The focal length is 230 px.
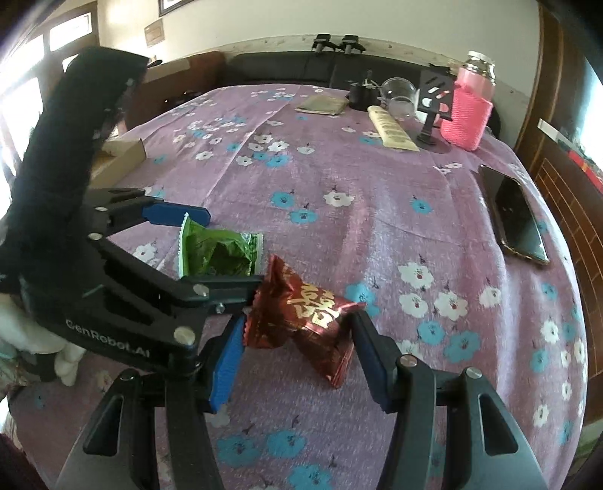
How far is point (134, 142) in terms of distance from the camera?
26.9cm

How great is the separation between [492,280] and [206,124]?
46.9cm

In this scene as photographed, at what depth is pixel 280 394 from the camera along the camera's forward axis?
0.105m

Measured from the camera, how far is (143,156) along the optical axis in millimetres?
291

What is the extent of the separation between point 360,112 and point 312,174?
26.6 cm

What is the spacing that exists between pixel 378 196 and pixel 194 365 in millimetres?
198

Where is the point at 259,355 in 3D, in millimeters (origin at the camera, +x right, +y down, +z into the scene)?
(-24, 62, 119)

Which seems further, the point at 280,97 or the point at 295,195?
the point at 280,97

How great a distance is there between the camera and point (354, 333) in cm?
10.1

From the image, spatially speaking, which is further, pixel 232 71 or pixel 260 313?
pixel 232 71

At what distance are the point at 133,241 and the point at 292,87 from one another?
1.845 ft

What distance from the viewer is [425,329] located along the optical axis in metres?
0.125

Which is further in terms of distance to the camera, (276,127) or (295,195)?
(276,127)

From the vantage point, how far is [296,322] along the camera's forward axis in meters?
0.102

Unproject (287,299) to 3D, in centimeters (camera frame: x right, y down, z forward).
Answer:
(-0.7, 2.6, 11.0)

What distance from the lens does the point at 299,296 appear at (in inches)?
4.39

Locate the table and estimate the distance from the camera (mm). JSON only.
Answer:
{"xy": [339, 181], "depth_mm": 225}

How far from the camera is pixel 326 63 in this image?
1089 mm
